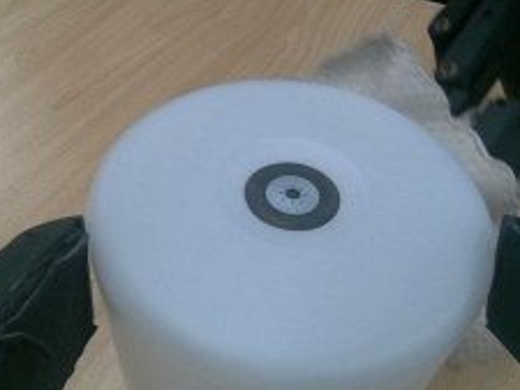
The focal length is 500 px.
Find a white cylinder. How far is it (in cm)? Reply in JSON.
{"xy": [287, 222], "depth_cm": 8.2}
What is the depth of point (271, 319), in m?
0.071
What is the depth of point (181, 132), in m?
0.095
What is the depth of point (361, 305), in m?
0.073
